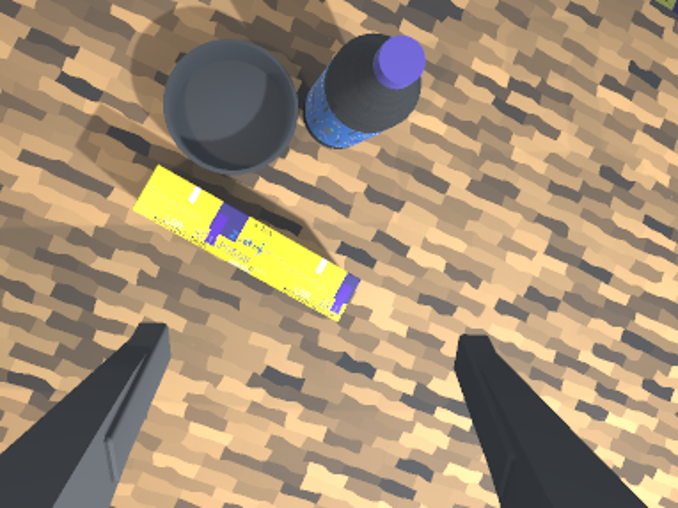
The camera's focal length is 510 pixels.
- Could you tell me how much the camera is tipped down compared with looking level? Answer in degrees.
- Roughly 76 deg
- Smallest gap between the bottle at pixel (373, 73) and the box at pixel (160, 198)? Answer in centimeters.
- Roughly 9.5 centimeters
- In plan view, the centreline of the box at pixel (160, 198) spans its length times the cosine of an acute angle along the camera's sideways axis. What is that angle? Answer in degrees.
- Roughly 30 deg
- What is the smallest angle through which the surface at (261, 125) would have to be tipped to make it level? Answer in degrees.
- Roughly 0 deg
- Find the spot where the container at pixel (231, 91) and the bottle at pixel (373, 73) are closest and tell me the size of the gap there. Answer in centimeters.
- Roughly 1.1 centimeters
